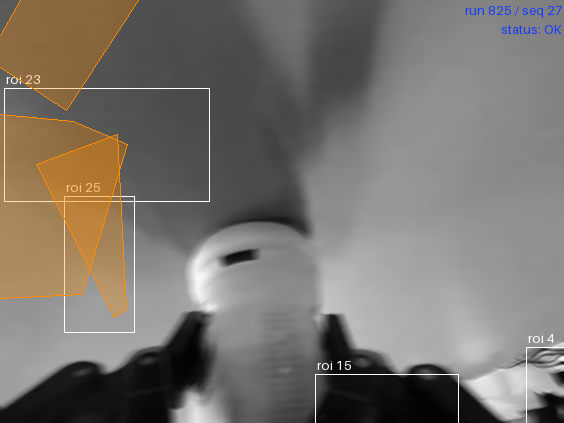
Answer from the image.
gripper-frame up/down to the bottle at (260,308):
Up: 18 millimeters
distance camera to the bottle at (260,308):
131 millimeters
